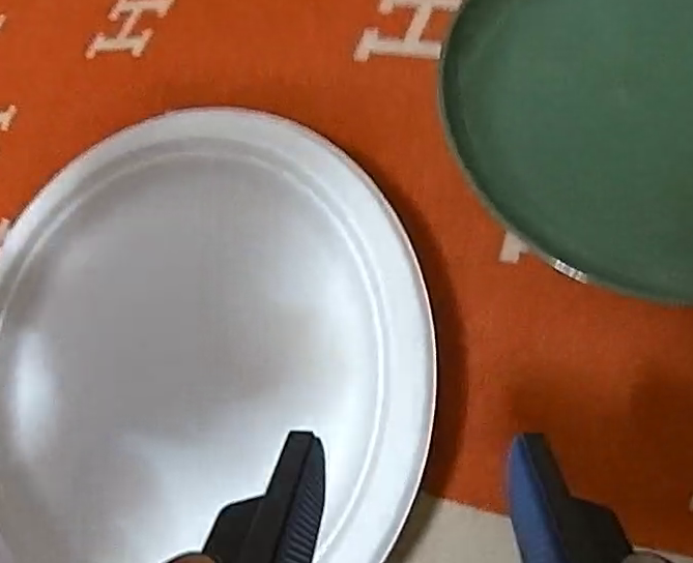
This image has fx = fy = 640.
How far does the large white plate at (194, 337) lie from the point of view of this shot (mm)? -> around 244 mm
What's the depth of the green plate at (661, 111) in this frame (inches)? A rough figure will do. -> around 8 in
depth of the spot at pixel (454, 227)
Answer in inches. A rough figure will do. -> around 9 in
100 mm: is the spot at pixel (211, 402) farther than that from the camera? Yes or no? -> yes
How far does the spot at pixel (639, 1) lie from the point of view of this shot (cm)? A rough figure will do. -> around 22 cm
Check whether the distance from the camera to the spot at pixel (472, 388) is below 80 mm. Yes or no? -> no
